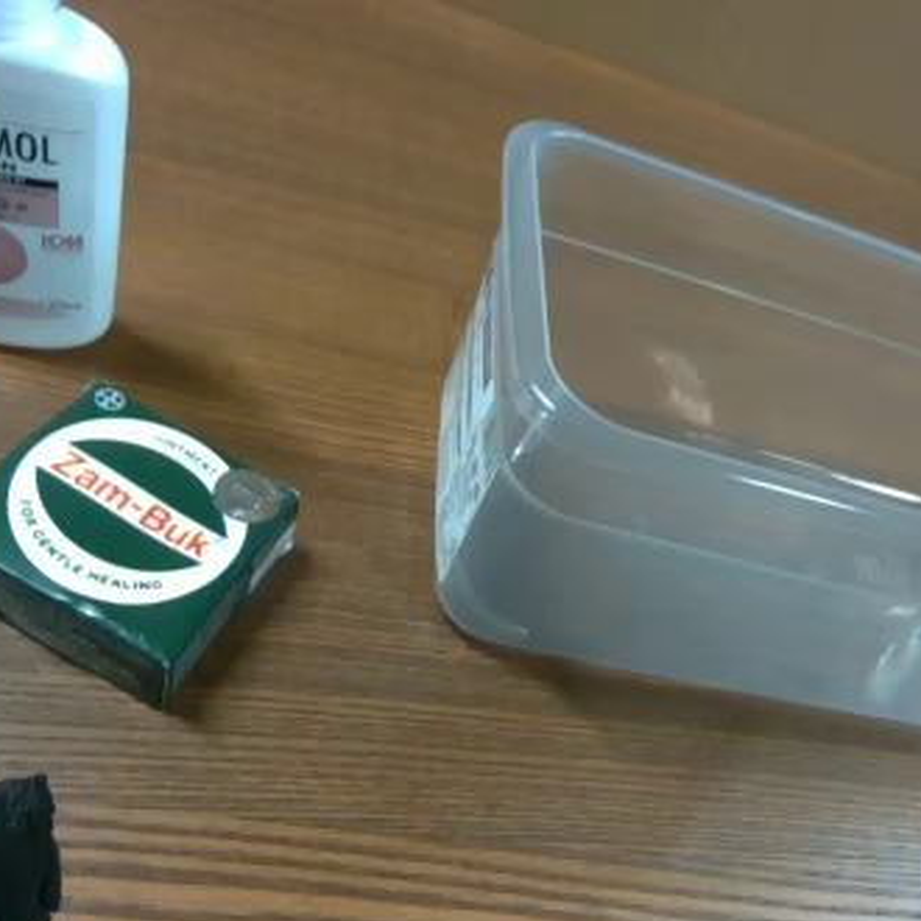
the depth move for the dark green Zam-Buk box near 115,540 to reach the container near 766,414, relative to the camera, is farther
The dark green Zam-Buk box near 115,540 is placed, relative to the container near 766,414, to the left in this shot.
